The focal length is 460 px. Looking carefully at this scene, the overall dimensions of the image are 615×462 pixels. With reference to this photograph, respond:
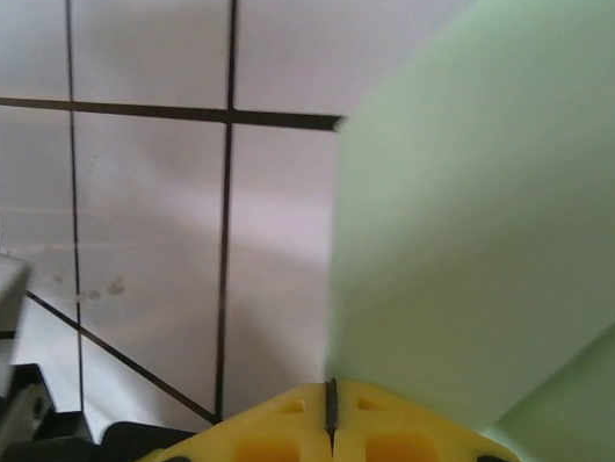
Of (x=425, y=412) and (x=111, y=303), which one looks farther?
(x=111, y=303)

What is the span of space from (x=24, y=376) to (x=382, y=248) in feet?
0.38

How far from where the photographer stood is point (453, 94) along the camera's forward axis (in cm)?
8.7

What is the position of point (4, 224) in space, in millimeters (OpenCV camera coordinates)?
(-172, -4, 263)

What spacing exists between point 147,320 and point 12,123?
0.14 metres

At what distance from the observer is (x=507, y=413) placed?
8.6 centimetres

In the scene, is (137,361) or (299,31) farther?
(137,361)

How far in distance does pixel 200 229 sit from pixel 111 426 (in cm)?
6.2

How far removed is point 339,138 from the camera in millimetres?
110

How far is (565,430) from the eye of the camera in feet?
0.28

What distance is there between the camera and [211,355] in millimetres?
152

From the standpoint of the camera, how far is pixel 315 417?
0.07 m

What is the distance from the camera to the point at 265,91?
0.12m

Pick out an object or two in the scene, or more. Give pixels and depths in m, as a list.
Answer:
- paper plane (508, 211): 0.077 m

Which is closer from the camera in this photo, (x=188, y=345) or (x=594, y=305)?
(x=594, y=305)

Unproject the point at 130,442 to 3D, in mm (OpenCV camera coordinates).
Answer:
(-45, 54, 117)

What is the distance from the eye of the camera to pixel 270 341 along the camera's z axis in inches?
5.25

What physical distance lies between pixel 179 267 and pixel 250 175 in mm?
48
